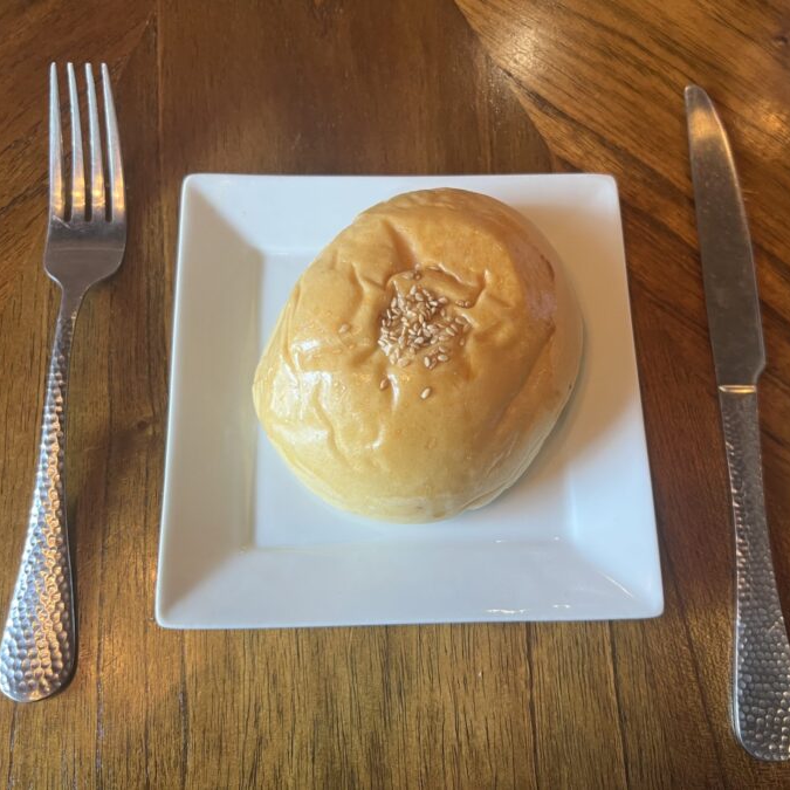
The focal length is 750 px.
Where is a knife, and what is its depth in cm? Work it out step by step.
Pixel: (741, 432)
Endpoints: (703, 90), (774, 760)
Size in pixels = sqrt((774 - 703)^2 + (760 - 90)^2) = 674 px
True size: about 24.1 cm
Depth = focal length * true size / size in pixels = 750 * 24.1 / 674 = 26.8 cm
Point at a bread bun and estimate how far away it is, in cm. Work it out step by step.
Pixel: (426, 370)
Endpoints: (318, 494), (527, 220)
Size in pixels = sqrt((527 - 318)^2 + (494 - 220)^2) = 345 px
True size: about 10.4 cm
Depth = focal length * true size / size in pixels = 750 * 10.4 / 345 = 22.6 cm
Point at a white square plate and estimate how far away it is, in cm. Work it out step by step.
Pixel: (343, 554)
Endpoints: (174, 378), (652, 512)
Size in pixels = sqrt((652 - 174)^2 + (512 - 378)^2) = 496 px
True size: about 16.5 cm
Depth = focal length * true size / size in pixels = 750 * 16.5 / 496 = 24.9 cm
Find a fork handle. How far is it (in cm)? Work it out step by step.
Pixel: (46, 553)
Endpoints: (32, 700), (67, 293)
Size in pixels = sqrt((67 - 32)^2 + (700 - 293)^2) = 409 px
True size: about 13.2 cm
Depth = focal length * true size / size in pixels = 750 * 13.2 / 409 = 24.2 cm
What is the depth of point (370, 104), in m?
0.315
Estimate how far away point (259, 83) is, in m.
0.315
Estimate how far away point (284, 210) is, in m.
0.274
